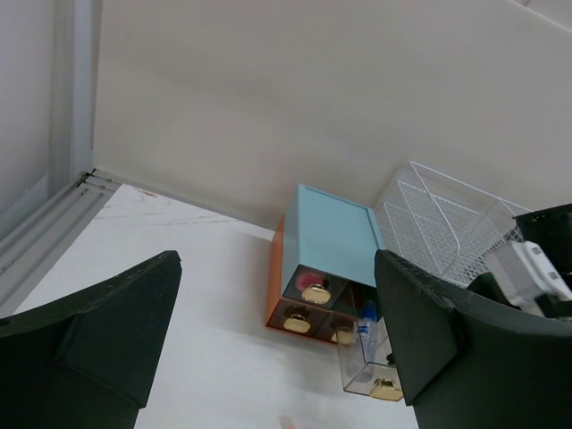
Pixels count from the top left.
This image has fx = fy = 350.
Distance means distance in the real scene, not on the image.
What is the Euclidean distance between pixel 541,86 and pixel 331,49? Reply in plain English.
Measured in 3D, the distance from pixel 541,86 to pixel 331,49 is 38.0 centimetres.

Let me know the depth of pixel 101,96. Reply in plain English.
The distance from the camera to pixel 101,96 comes out to 65.2 centimetres.

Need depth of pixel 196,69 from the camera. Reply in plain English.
Pixel 196,69 is at a depth of 61.9 centimetres.

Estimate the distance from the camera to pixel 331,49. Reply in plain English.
The z-distance from the camera to pixel 331,49 is 59.3 centimetres.

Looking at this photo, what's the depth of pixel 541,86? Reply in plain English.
The camera depth at pixel 541,86 is 61.3 centimetres.

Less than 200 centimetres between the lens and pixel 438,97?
Yes.

